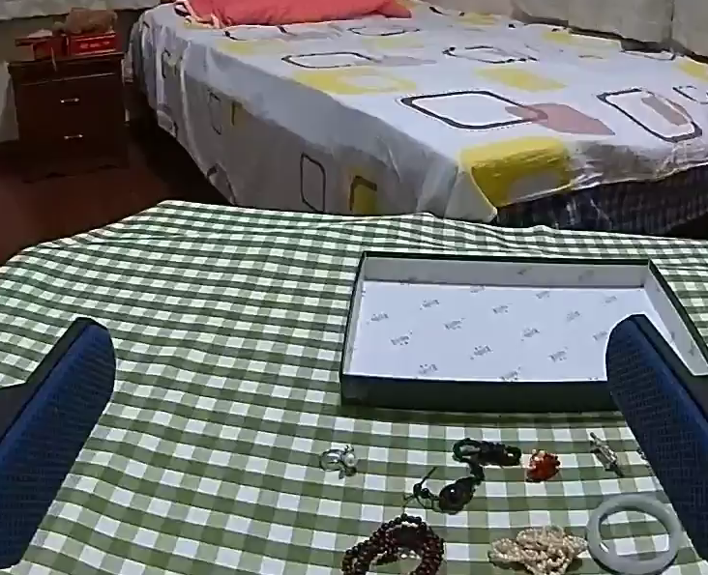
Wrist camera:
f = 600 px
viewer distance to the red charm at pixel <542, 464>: 42.0 centimetres
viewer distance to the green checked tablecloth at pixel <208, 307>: 60.9 centimetres
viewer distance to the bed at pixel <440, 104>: 105.5 centimetres
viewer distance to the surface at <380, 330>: 58.4 centimetres
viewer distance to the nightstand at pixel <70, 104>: 205.5 centimetres
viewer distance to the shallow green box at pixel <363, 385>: 47.7 centimetres
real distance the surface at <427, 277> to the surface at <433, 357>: 13.2 centimetres
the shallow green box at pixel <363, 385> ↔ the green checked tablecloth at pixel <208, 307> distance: 21.2 centimetres
